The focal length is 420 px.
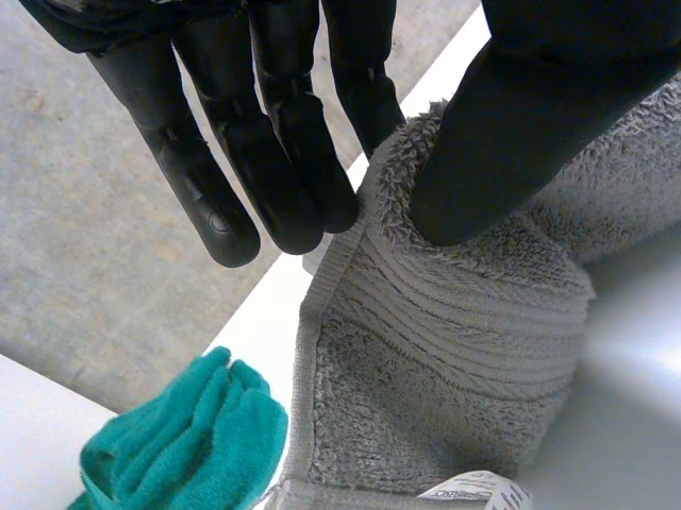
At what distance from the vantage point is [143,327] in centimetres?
66.8

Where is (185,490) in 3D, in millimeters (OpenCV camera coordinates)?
(-117, 174, 310)

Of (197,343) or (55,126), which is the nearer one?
(55,126)

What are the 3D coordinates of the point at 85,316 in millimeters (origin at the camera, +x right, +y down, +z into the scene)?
(-394, 89, 638)

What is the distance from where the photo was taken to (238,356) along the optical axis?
543 mm

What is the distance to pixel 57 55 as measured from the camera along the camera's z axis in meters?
0.577

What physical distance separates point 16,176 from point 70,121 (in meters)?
0.108

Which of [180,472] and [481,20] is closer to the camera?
[180,472]

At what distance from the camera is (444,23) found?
0.763 m

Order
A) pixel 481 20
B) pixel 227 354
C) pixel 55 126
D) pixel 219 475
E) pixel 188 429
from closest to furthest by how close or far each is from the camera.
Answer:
pixel 219 475 < pixel 188 429 < pixel 227 354 < pixel 55 126 < pixel 481 20

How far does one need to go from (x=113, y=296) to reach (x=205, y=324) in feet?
0.485

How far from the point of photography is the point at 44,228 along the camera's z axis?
60.2cm

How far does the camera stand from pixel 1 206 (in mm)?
581

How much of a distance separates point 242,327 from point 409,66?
543 millimetres

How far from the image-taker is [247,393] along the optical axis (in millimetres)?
369

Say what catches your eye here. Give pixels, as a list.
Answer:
- white label (472, 490)

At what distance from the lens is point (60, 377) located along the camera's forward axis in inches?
25.08

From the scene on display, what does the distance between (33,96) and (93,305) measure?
1.013 feet
